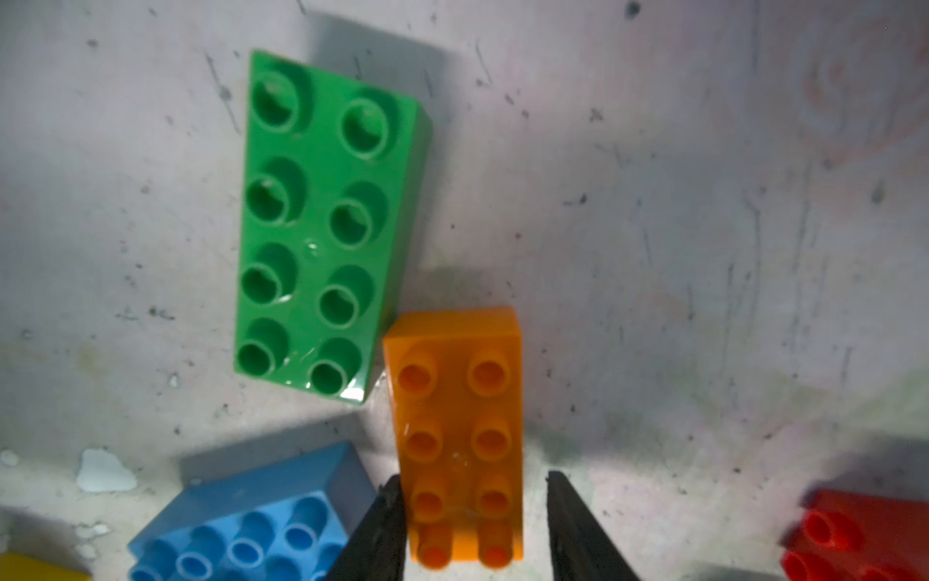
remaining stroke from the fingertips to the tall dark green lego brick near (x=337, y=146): 0.008 m
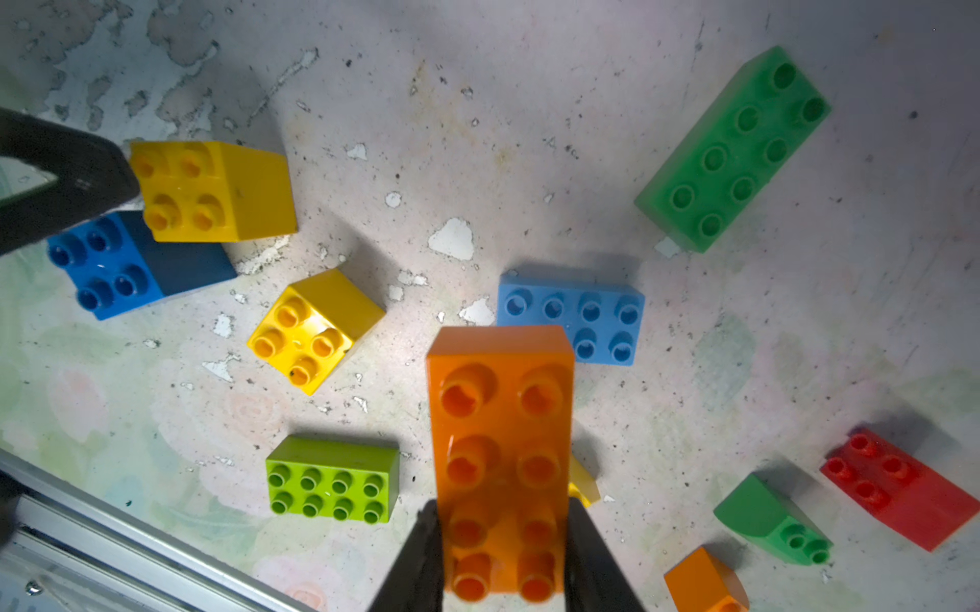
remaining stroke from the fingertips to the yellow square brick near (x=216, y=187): 0.063 m
